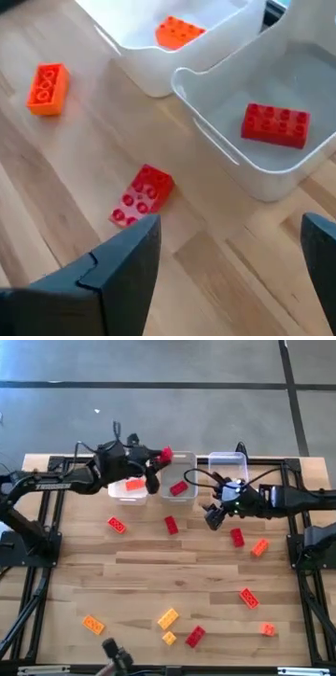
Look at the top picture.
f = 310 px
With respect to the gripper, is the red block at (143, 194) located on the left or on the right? left
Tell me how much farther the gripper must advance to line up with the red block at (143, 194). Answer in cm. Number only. 17.1
